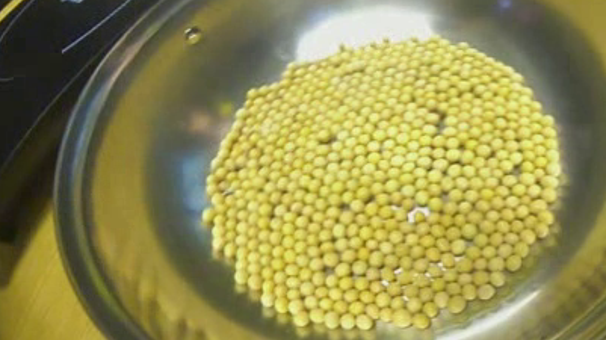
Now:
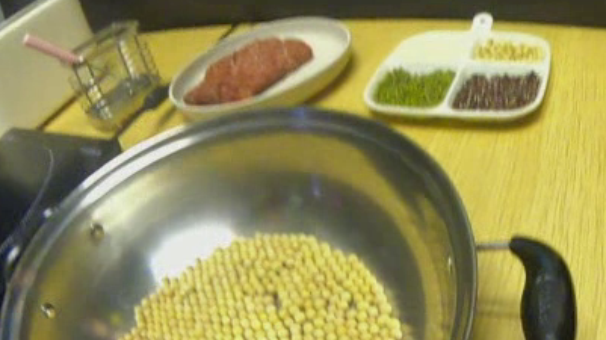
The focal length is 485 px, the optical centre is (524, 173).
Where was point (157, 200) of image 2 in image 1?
out of view
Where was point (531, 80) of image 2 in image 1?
out of view
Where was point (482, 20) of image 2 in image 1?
out of view
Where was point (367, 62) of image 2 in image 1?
out of view
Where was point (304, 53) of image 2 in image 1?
out of view
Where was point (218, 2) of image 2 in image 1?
out of view
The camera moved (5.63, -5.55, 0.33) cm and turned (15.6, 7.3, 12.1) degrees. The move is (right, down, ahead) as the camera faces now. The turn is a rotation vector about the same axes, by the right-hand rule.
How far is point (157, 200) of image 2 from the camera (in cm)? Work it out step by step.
Match in image 1: out of view, so can't triangulate
Depth ≈ 25.6 cm
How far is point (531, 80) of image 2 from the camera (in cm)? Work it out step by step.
Match in image 1: out of view, so can't triangulate
Depth ≈ 42.7 cm
